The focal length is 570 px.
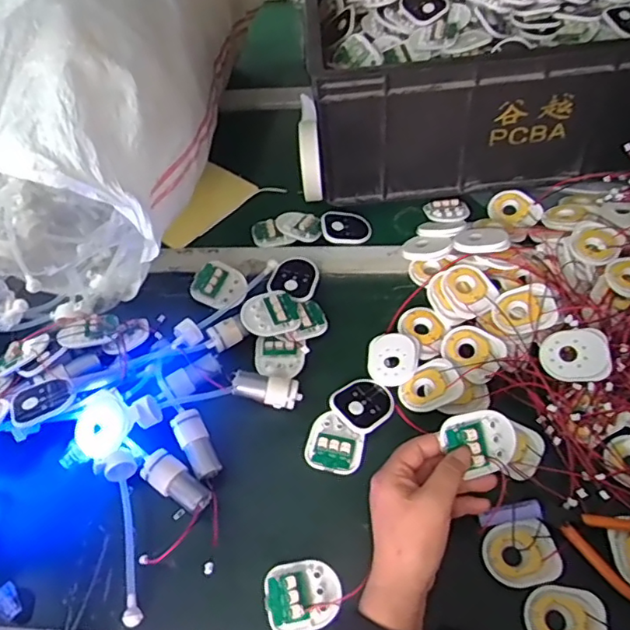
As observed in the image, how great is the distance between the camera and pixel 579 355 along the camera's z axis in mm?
504

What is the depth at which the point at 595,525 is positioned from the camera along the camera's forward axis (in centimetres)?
45.6

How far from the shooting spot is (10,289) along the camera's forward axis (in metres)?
0.592

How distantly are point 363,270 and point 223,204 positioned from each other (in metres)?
0.205

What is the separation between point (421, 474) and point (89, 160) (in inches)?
16.38

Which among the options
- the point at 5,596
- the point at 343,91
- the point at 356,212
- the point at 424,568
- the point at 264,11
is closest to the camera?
the point at 424,568

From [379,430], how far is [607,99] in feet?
1.311

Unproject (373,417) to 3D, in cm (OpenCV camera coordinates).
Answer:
(5.4, 9.3, 51.9)

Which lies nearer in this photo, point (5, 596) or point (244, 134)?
point (5, 596)

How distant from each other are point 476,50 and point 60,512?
2.128 feet

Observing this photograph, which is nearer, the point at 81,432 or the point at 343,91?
the point at 81,432

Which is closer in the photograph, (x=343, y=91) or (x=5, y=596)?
(x=5, y=596)

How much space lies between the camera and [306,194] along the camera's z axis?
2.209 ft

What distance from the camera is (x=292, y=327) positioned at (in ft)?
1.867

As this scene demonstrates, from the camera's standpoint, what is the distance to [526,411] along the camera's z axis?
1.693ft

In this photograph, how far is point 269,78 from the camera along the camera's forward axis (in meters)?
1.049

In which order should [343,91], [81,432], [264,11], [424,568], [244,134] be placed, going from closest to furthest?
[424,568]
[81,432]
[343,91]
[244,134]
[264,11]

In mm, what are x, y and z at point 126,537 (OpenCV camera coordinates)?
(-156, 184, 470)

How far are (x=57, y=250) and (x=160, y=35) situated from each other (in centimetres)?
26.5

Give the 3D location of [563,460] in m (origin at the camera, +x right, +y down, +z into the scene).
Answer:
(0.212, 0.125, 0.487)

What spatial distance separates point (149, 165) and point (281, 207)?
16.7cm

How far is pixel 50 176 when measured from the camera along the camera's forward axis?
21.00 inches

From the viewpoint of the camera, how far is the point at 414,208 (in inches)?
26.40
